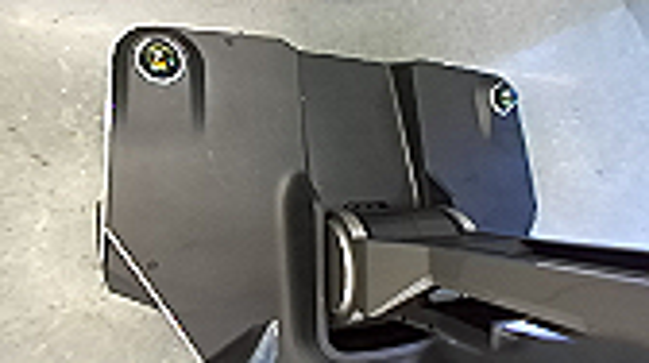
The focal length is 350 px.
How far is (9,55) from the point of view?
0.590 m

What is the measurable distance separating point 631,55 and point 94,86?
1715 mm

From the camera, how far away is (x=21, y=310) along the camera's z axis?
0.589 m

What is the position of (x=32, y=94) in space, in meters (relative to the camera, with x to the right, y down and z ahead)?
(-0.506, -0.151, 0.608)

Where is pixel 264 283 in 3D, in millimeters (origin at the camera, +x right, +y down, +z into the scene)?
(-69, 118, 404)

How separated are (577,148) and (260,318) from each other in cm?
121.2

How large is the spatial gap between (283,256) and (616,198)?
1.341m

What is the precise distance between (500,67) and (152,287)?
3.504 ft

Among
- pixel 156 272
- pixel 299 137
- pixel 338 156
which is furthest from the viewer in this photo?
pixel 338 156

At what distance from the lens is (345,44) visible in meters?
0.839

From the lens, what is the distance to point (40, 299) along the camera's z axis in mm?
599

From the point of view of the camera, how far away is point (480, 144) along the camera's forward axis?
0.589 meters

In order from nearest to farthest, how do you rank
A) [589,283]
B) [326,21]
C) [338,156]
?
[589,283]
[338,156]
[326,21]

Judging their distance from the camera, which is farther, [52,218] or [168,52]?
[52,218]

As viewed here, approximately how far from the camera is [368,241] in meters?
0.357

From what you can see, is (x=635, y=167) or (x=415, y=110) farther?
(x=635, y=167)

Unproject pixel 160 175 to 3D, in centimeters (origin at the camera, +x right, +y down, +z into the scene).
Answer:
(-18.4, -0.6, 39.4)

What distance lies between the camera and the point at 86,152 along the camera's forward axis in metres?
0.636

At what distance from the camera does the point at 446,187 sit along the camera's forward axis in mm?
542

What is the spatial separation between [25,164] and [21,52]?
7.53 inches

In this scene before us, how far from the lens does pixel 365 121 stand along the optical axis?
1.821 ft

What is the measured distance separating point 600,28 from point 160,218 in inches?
60.31

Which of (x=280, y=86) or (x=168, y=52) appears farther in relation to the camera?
(x=280, y=86)
